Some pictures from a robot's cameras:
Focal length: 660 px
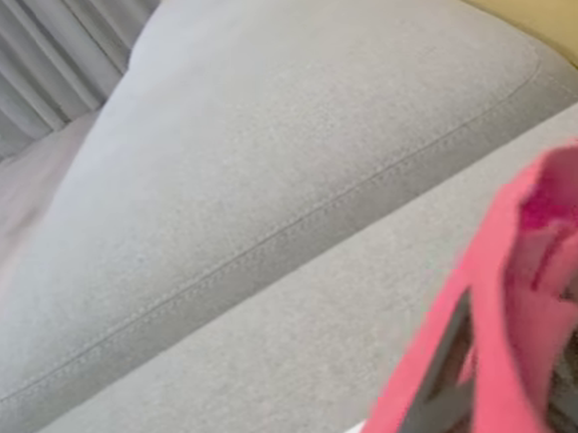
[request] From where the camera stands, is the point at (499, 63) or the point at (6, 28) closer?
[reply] The point at (499, 63)
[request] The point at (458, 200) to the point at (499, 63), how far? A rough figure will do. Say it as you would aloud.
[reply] Twenty-four centimetres
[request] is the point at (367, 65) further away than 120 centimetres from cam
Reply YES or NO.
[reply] NO
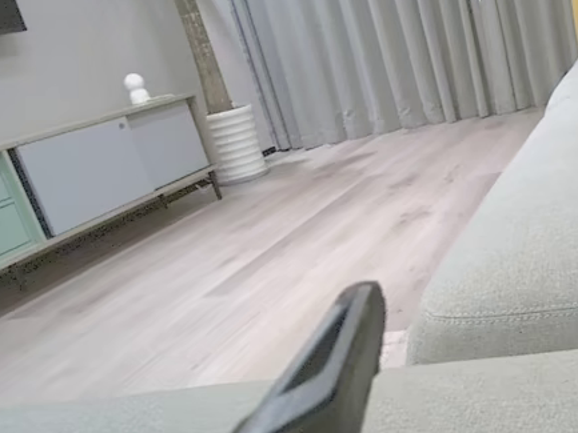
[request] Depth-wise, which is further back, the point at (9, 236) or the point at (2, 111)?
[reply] The point at (2, 111)
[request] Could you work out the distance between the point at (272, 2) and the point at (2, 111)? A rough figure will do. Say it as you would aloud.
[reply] One hundred sixty-seven centimetres
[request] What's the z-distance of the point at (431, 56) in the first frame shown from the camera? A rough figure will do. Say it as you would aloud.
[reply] Fifty-seven centimetres
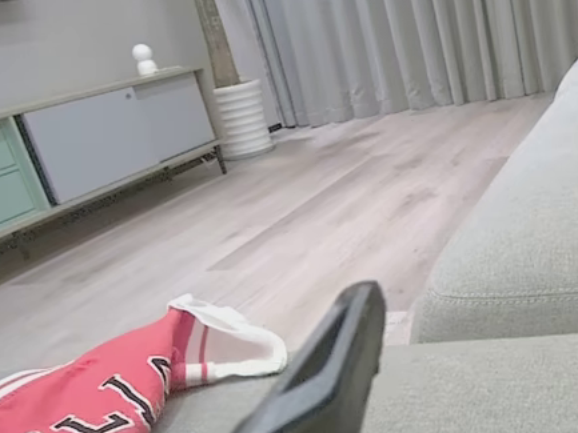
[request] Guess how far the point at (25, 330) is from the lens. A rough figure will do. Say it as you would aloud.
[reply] One hundred ninety-three centimetres
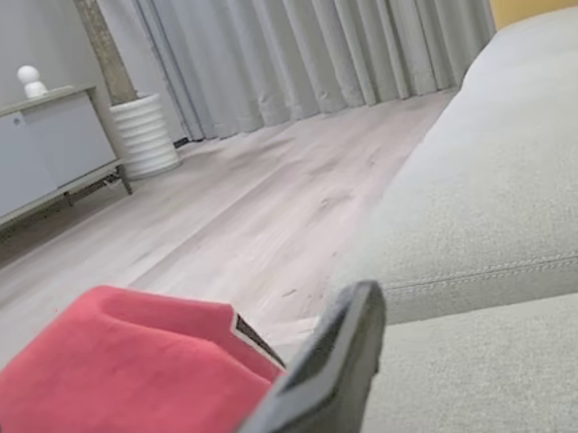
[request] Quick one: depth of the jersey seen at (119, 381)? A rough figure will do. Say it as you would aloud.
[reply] Twenty-two centimetres
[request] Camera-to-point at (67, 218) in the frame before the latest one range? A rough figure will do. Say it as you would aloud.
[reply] Three hundred twenty-two centimetres
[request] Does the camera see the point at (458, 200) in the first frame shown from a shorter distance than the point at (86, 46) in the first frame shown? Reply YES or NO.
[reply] YES
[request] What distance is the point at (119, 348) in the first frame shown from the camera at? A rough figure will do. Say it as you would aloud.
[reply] Fifty-three centimetres
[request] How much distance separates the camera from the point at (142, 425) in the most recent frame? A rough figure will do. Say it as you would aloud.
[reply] Twenty-one centimetres
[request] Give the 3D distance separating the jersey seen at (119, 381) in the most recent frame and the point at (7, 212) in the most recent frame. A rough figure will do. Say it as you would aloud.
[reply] Two hundred sixty-three centimetres
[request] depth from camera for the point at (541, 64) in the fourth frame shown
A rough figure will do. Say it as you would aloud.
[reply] One hundred thirty centimetres
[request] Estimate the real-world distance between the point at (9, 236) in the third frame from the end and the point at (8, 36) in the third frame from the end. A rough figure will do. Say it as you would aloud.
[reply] Ninety-three centimetres
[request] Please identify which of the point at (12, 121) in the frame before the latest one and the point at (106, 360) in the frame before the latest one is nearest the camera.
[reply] The point at (106, 360) in the frame before the latest one
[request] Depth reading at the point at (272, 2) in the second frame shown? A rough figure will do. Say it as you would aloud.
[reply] Four hundred two centimetres
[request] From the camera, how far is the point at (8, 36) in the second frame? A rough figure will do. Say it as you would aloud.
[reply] Two hundred ninety-eight centimetres
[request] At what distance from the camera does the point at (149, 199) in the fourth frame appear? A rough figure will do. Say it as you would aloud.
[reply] Three hundred five centimetres
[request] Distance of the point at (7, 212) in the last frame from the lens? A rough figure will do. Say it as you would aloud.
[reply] Two hundred sixty-nine centimetres
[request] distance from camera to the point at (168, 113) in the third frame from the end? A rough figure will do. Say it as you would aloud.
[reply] Three hundred nine centimetres
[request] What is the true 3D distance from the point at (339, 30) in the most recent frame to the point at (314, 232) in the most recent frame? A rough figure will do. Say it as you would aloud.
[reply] Two hundred twelve centimetres
